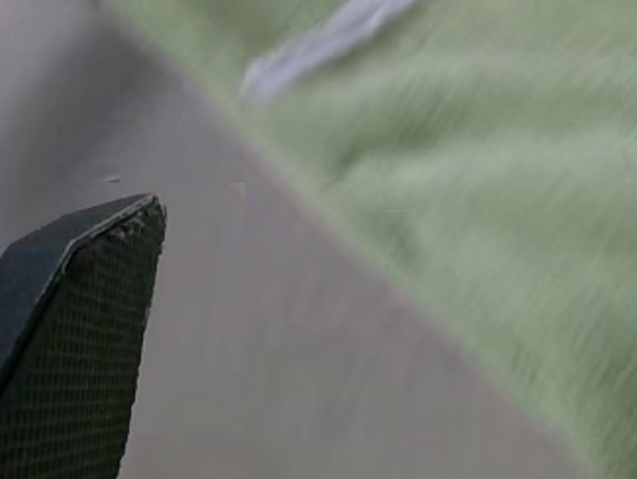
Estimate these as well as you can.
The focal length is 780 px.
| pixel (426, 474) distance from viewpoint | 0.178 m. |
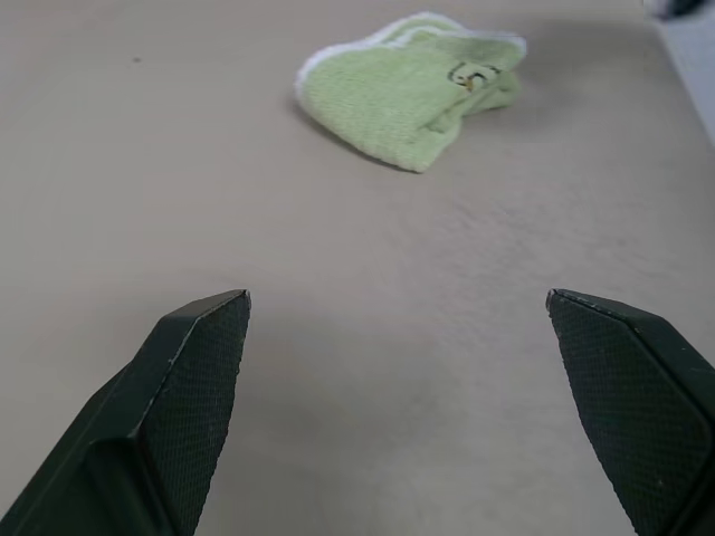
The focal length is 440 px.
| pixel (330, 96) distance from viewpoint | 0.284 m. |
